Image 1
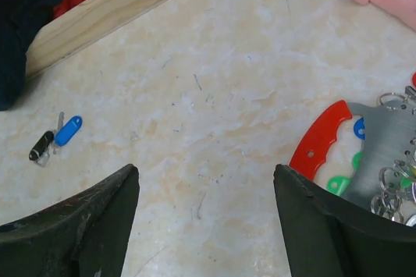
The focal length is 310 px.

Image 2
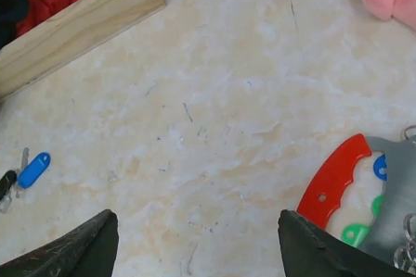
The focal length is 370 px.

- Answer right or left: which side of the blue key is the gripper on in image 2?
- right
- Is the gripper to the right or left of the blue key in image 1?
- right
